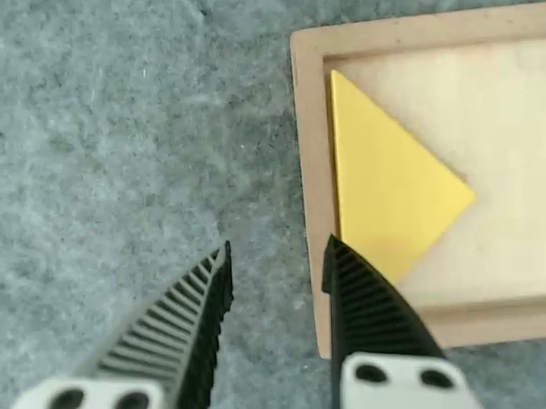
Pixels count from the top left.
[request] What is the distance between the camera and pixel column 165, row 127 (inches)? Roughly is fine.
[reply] 6
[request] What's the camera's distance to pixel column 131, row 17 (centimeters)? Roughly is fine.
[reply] 14
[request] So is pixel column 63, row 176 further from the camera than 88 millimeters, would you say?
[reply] Yes
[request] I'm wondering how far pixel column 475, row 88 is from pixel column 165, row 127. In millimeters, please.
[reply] 115
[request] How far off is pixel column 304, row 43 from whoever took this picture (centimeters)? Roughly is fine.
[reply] 13
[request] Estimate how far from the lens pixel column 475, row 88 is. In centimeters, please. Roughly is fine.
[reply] 14
